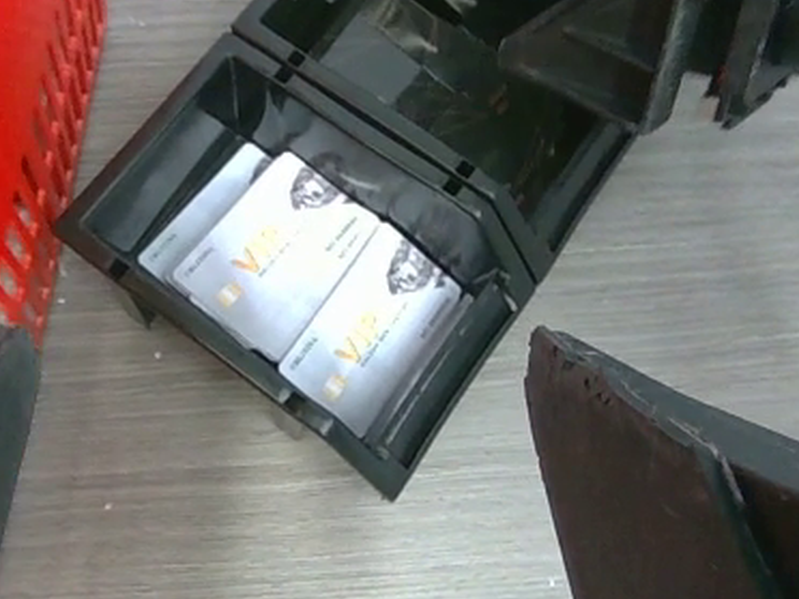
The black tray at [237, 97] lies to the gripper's left.
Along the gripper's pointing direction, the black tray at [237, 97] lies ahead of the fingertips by 23.2 centimeters.
